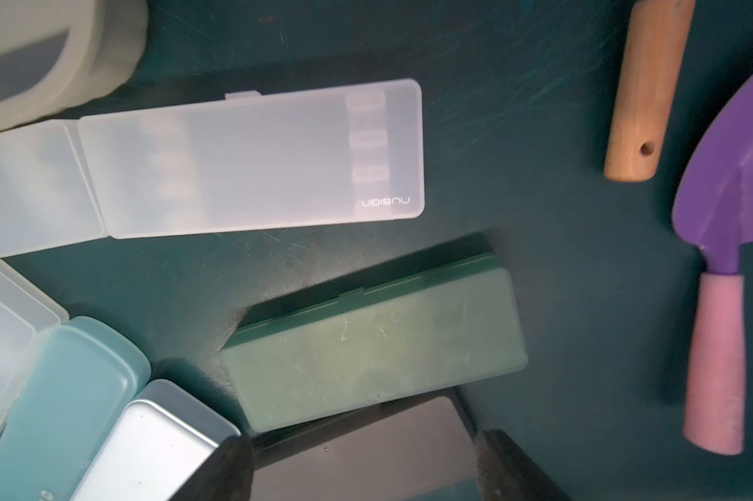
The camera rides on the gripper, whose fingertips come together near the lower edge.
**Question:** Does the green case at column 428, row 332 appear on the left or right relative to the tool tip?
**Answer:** Pretty sure it's right.

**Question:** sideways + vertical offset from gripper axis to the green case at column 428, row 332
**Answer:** It's 40mm right and 34mm down in the gripper's frame.

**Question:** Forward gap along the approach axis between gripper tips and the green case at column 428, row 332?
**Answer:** Close to 110mm.

